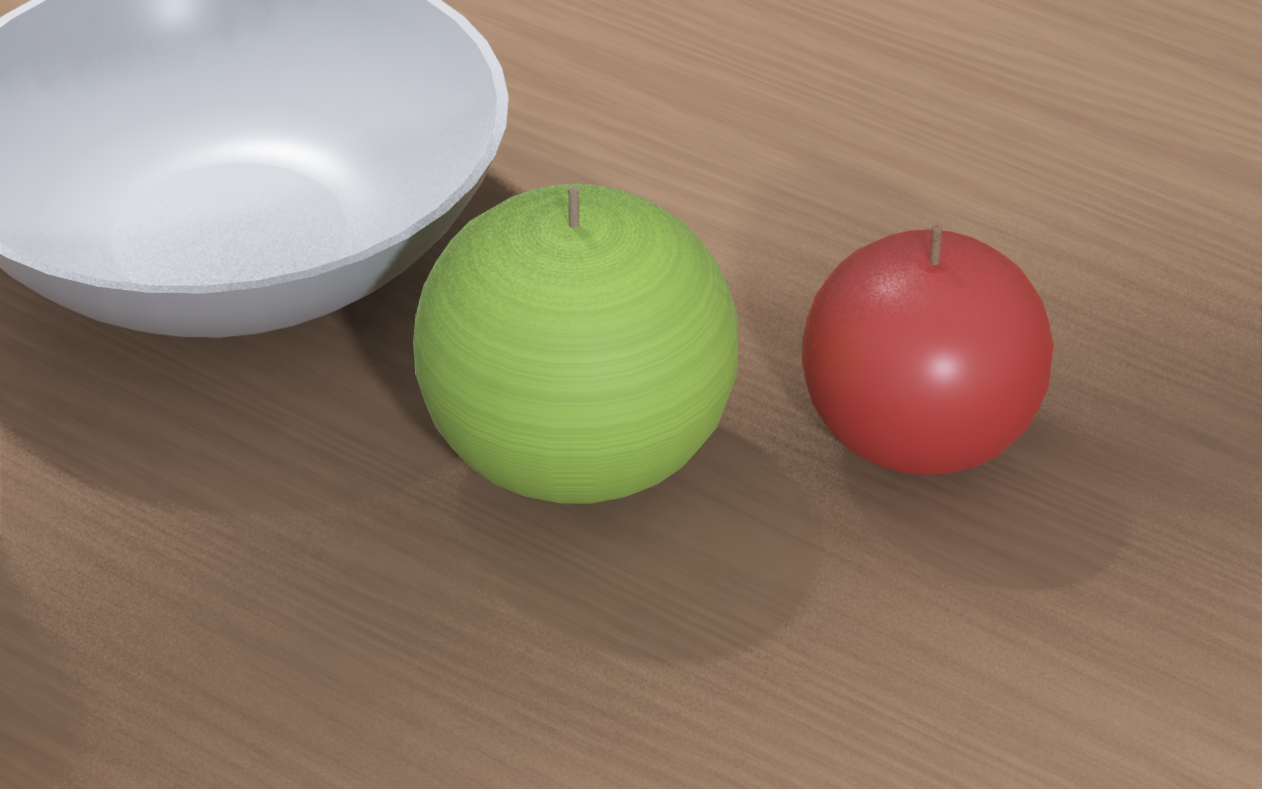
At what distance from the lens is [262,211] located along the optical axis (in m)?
0.81

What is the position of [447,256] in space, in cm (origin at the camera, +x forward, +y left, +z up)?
(70.6, 4.4, 3.3)

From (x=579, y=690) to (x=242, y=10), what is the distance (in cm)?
25.6

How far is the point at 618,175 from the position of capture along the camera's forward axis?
832 millimetres

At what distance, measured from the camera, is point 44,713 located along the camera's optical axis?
677mm

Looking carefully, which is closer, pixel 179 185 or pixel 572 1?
pixel 179 185

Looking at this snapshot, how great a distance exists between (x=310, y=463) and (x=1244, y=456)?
234 millimetres

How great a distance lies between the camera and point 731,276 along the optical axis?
31.40 inches

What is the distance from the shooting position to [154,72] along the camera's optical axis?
0.84m

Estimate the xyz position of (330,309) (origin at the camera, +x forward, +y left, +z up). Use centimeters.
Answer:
(75.4, 7.6, 2.2)

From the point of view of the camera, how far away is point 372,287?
2.471ft

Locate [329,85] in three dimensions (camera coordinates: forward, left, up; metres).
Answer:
(0.836, 0.085, 0.087)

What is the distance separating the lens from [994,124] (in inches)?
33.47

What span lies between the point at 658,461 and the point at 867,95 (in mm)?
201

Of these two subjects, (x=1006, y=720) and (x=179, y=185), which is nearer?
(x=1006, y=720)

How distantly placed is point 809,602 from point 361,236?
17.9 cm

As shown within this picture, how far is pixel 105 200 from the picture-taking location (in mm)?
816

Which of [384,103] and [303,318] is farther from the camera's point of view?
[384,103]

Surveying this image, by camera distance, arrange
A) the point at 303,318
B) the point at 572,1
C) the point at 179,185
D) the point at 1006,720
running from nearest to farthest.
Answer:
the point at 1006,720 < the point at 303,318 < the point at 179,185 < the point at 572,1

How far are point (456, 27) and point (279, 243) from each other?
0.251 feet

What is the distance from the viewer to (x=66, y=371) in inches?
30.25

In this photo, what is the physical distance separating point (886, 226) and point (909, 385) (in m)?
0.12

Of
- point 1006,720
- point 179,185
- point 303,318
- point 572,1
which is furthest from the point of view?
point 572,1
